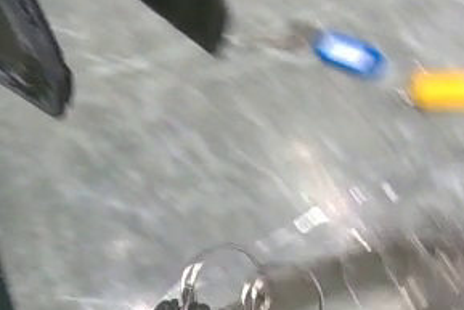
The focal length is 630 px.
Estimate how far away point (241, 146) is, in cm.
42.9
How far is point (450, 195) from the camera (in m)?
0.375
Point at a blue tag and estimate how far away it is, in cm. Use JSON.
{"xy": [349, 53], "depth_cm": 42.3}
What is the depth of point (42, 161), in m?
0.477
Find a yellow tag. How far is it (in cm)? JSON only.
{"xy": [447, 90], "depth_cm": 39.4}
